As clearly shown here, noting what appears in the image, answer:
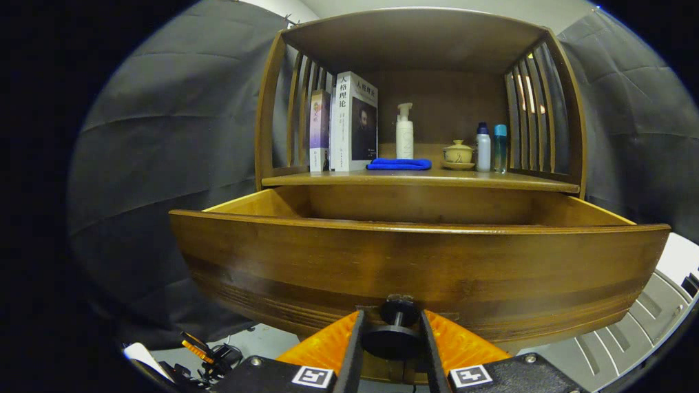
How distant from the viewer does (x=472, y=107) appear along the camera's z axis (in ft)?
1.81

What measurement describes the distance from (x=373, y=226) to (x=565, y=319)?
200mm

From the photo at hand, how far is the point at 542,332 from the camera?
4.06 inches

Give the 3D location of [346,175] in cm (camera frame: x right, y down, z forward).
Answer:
(-0.6, -4.1, 37.2)

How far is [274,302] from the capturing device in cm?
17.7

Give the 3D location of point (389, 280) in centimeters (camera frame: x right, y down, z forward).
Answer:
(2.5, 6.3, 13.7)

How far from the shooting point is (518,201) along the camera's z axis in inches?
13.96

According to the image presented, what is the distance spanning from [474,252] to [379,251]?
2.34 inches

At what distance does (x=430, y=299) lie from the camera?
13.0 centimetres

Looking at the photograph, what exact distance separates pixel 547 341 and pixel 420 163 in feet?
1.48

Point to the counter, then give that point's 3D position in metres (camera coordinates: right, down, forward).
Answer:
[529, 180], at (0.269, -0.036, 0.262)

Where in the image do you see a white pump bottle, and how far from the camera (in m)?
(404, 132), 0.532 m

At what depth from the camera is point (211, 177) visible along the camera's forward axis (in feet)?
2.78

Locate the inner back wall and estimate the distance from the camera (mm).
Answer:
(419, 202), 422 mm

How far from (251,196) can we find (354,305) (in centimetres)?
26.1

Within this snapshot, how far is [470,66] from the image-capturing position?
48.9 centimetres

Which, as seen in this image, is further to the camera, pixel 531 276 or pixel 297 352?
pixel 531 276

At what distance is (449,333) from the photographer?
0.292 ft

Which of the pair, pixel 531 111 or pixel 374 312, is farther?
pixel 531 111

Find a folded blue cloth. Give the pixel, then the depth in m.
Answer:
(399,164), 0.503 m

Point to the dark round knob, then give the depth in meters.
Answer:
(392, 336), 0.099 meters

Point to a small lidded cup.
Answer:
(458, 153)

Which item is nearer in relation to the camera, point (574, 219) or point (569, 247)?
point (569, 247)
